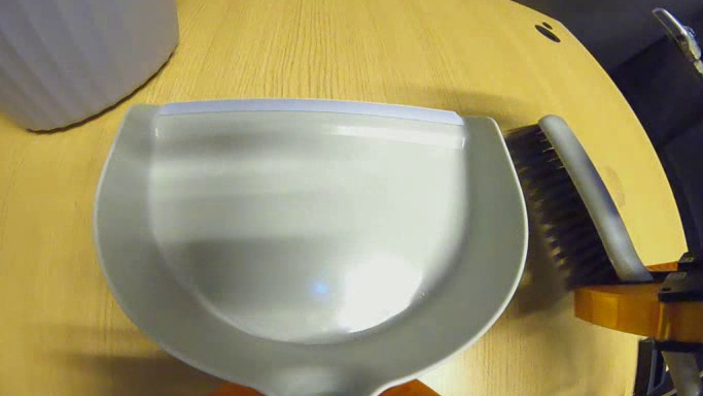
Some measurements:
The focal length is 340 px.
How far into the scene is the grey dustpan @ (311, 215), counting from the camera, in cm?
15.2 cm.

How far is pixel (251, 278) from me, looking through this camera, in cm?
13.9 cm.

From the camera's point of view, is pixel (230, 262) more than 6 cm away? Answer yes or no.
Yes.

